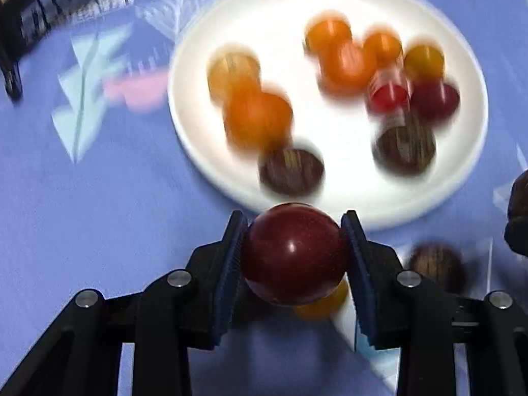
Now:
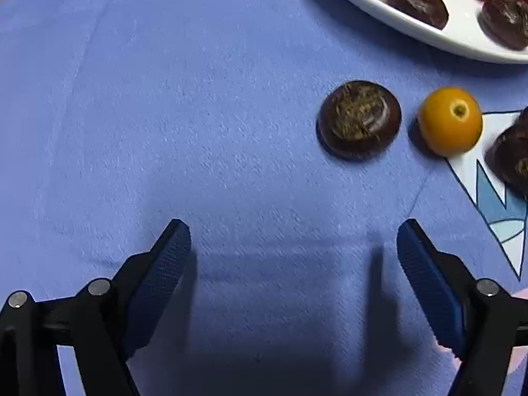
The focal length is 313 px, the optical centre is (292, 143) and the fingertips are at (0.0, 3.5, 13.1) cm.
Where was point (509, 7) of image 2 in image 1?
[402, 142]
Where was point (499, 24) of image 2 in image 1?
[393, 161]
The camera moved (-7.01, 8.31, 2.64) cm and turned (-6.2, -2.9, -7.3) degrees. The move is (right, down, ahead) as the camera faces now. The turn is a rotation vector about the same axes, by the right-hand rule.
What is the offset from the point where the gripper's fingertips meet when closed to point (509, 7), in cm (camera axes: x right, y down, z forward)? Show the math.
Same point in image 1: (402, 142)
Lens distortion: too large to triangulate
Depth ≈ 16.6 cm
Right of the camera ≈ 15.2 cm
Down from the camera ≈ -9.5 cm
Offset = (right, down, depth) − fingertips = (15.2, -9.5, 16.6) − (0.0, 3.5, 13.1) = (15.2, -13.0, 3.5) cm
If I closed now, would that point be between the fingertips? no
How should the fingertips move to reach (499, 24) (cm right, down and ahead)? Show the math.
Same point in image 1: (393, 161)
Lens distortion: too large to triangulate
Depth ≈ 17.2 cm
Right of the camera ≈ 14.4 cm
Down from the camera ≈ -8.2 cm
Offset = (right, down, depth) − fingertips = (14.4, -8.2, 17.2) − (0.0, 3.5, 13.1) = (14.4, -11.7, 4.1) cm
If I closed now, would that point be between the fingertips? no
